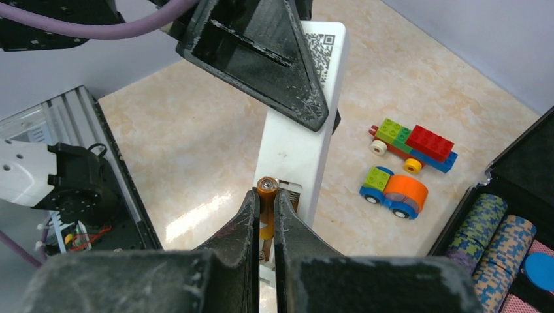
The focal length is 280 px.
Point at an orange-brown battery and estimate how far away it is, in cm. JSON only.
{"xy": [268, 185], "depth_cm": 13.9}
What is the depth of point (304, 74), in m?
0.143
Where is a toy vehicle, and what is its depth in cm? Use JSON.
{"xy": [397, 192], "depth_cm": 42.3}
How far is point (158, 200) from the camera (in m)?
0.486
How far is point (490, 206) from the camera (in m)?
0.410
